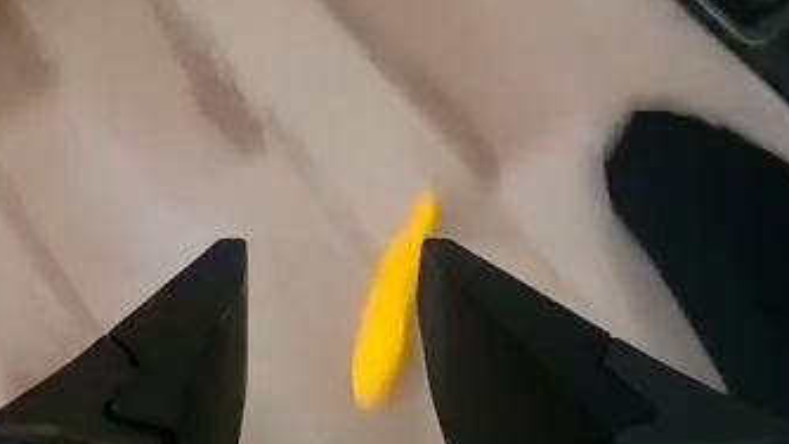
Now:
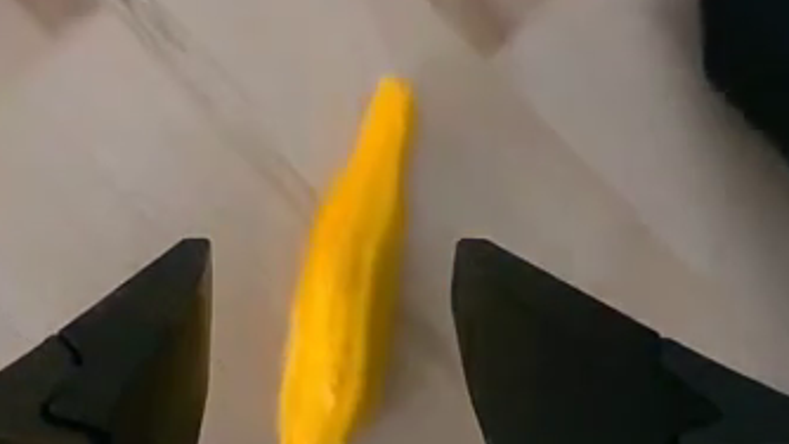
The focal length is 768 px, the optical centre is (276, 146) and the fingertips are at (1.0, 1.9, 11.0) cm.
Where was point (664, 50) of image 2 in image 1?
[589, 192]
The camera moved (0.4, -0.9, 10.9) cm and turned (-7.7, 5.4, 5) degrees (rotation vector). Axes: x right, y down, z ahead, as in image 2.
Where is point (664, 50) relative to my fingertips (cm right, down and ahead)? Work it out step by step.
Same point in image 1: (589, 192)
Lens distortion: small
Without the rotation = (589, 192) rotated by (7.7, -5.4, -5) degrees = (507, 65)
Disparity in x = 507 − 664 = -157 px
Pixels from centre = 507 − 276 = 231 px
Depth = (focal length × move right − pixels from centre × move ahead) ÷ disparity = (768 × 0.4 − 231 × 10.9) ÷ (-157) = (307.2 − 2517.9) ÷ (-157) = -2210.7 ÷ (-157) = 14.1 cm
Right of the camera = (x − centre x) × depth ÷ focal length = (664 − 276) × 14.1 ÷ 768 = 7.1 cm
Down from the camera = (y − centre y) × depth ÷ focal length = (50 − 146) × 14.1 ÷ 768 = -1.8 cm
From the fingertips = (right, down, depth) − fingertips = (7.1, -1.8, 14.1) − (1.0, 1.9, 11.0) = (6.1, -3.7, 3.1) cm
Would the fingertips close on that exact spot? no
